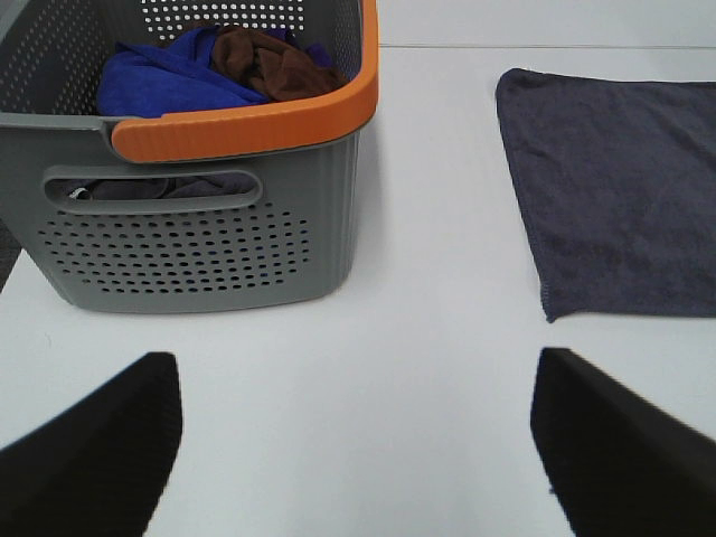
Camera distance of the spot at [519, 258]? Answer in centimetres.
47.6 cm
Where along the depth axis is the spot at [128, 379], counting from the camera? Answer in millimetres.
101 mm
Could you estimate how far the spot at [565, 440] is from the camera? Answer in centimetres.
10.6 cm
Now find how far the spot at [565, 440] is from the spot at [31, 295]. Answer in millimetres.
446 mm
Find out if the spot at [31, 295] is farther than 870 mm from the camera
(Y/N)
N
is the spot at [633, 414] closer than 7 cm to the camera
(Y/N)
N
